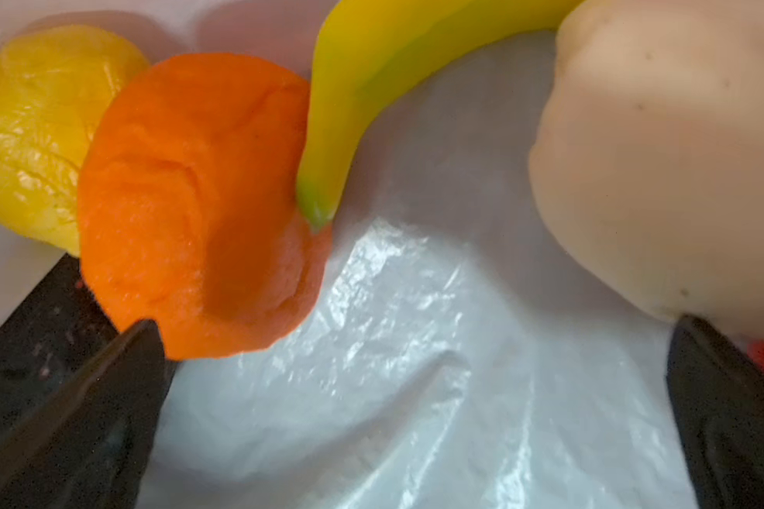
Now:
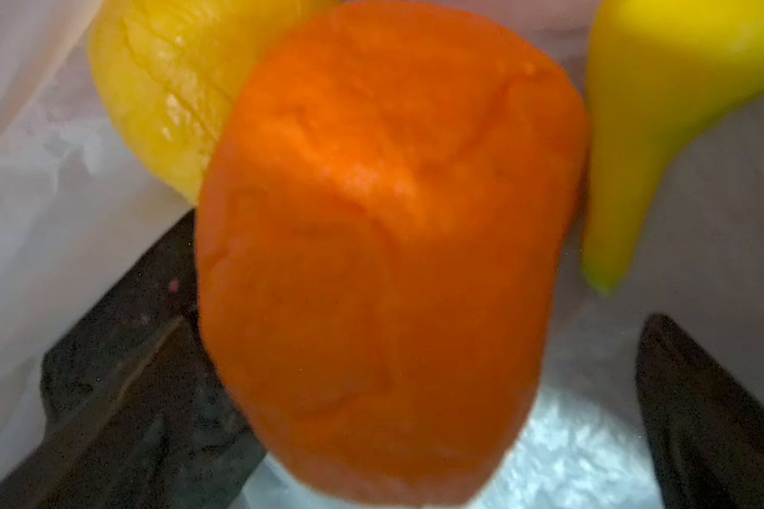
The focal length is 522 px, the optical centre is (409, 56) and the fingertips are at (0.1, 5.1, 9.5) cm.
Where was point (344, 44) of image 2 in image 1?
[169, 79]
